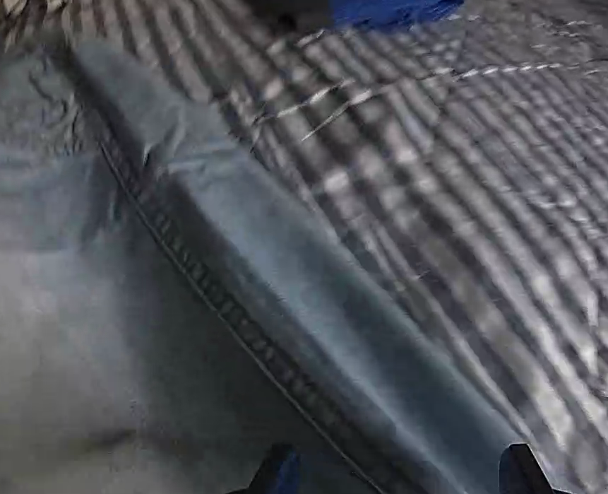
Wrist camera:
Q1. Work out how far pixel [241, 138] is from the camera's viewpoint. Measure in inches. Leave out the unit.
A1. 8.8

Q2. Pixel [379, 261] is how far from the camera, in inches? Leave out the unit.
A2. 7.2

Q3. Can you tell how far pixel [179, 70] is from the camera, in inches? Leave out the unit.
A3. 10.4

Q4. Seen from the camera, which is farther off, pixel [85, 410] or pixel [49, 179]?
A4. pixel [49, 179]

Q5. I need the actual distance from pixel [85, 410] to pixel [289, 49], not the on-screen one. Measure in inches. Leave out the unit.
A5. 9.7

Q6. Please compute the straight-line distance between pixel [379, 261] and pixel [241, 138]. Measure in inches. Leave out the unit.
A6. 4.0

Q7. Give the depth of pixel [165, 286] relative to the camera. Measure in inches. Leave out the unit.
A7. 6.8

Q8. Give an estimate of the distance between pixel [165, 286] and pixel [179, 70]. Measure in inches. Leave out the unit.
A8. 6.4

